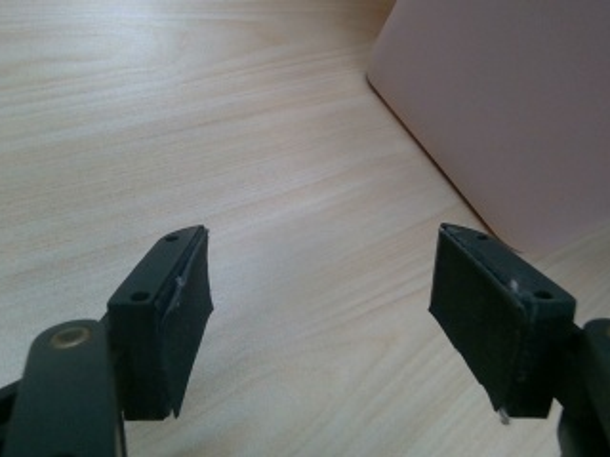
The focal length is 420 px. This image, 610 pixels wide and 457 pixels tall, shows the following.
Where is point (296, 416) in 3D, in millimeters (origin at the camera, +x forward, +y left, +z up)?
(140, 3, -64)

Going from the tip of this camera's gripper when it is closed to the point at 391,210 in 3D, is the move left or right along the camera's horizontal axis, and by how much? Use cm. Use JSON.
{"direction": "right", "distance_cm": 3.8}

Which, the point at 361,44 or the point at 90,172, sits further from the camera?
the point at 361,44

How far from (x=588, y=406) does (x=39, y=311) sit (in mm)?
141

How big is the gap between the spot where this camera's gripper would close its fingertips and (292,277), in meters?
0.054

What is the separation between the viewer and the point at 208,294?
10.7 cm

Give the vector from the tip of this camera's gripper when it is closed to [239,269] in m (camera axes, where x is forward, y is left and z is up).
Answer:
(0.045, 0.029, -0.008)

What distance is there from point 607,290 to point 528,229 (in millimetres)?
75

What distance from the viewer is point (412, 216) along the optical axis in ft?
0.676

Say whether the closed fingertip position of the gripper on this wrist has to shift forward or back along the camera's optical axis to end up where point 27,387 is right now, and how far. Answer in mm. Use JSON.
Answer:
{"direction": "back", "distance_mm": 60}

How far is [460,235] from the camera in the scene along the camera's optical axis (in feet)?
0.312

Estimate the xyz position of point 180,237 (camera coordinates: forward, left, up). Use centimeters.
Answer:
(9.3, 2.9, -0.2)

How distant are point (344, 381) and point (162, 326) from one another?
0.099 meters

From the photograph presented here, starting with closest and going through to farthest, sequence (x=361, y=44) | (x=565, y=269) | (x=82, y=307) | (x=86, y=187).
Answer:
(x=82, y=307)
(x=86, y=187)
(x=565, y=269)
(x=361, y=44)

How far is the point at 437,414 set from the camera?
0.160 meters

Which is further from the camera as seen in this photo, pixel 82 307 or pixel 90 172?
pixel 90 172

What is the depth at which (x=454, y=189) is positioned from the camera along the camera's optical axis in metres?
0.227

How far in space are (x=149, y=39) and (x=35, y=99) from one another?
6.6 cm

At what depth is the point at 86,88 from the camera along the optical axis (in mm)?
173

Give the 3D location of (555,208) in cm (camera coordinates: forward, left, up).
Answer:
(18.5, -10.9, 0.9)

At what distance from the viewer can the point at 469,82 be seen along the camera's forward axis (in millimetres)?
192

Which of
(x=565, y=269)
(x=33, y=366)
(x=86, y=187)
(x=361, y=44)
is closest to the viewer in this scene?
(x=33, y=366)

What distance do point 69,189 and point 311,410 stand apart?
11.9 cm

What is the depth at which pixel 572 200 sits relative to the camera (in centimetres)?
17.9

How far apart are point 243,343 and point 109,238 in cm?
6.1

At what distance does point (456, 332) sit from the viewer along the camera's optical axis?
9.4 cm

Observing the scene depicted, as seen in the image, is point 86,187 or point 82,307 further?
point 86,187
